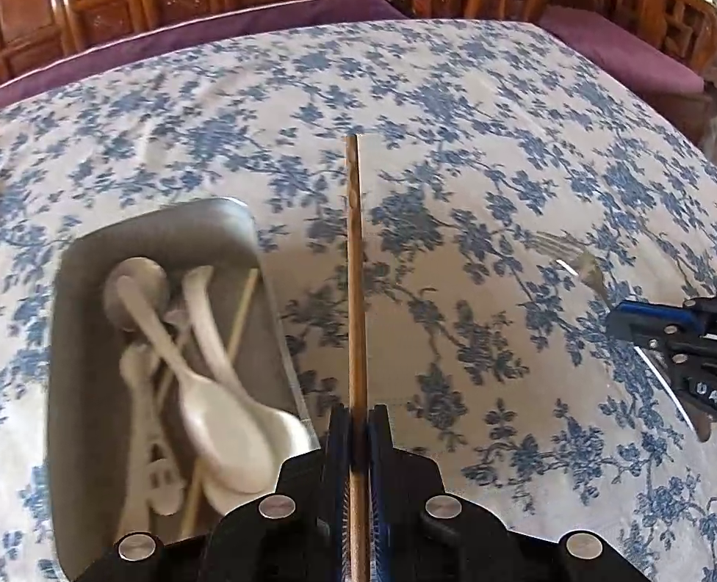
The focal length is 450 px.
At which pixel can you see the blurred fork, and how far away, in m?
(581, 263), 0.301 m

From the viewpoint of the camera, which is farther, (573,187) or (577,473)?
(573,187)

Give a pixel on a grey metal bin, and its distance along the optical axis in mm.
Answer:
(162, 241), 264 mm

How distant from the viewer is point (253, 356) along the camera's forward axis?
25.0cm

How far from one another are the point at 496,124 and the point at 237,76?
30.2cm

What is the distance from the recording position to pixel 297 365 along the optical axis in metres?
0.248

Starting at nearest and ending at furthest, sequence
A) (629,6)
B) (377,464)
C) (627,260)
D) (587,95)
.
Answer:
(377,464) → (627,260) → (587,95) → (629,6)

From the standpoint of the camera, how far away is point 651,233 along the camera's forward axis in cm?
32.5

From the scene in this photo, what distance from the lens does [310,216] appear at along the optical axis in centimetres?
32.4

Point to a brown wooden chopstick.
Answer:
(355, 277)

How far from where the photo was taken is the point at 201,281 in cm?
26.3

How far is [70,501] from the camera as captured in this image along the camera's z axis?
0.155 m

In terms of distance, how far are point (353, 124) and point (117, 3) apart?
103.9cm

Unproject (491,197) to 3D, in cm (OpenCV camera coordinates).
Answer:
(10.6, -7.4, 34.3)

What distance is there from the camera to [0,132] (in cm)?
44.6

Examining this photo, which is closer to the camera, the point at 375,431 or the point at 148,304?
the point at 375,431

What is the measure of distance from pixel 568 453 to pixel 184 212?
26.0cm

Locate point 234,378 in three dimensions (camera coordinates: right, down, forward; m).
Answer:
(-0.063, 0.044, 0.220)

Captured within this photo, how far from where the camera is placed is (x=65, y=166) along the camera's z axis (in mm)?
380

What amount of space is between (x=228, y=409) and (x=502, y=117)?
0.389 metres
